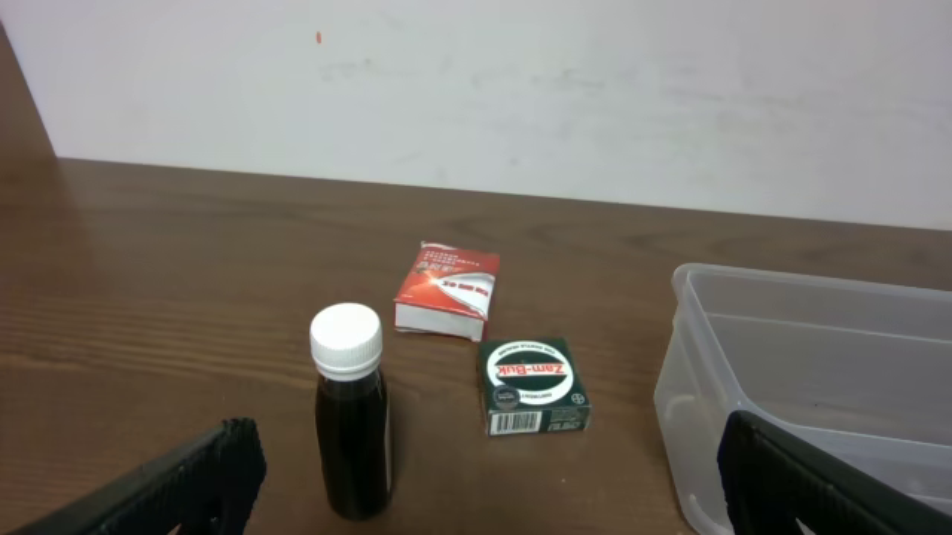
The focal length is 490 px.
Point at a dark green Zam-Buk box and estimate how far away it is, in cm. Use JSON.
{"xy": [533, 391], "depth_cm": 29.6}
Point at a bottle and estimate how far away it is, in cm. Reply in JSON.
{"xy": [351, 406], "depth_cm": 20.7}
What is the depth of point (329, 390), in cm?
20.5
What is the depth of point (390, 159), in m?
0.603
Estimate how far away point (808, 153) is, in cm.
57.0
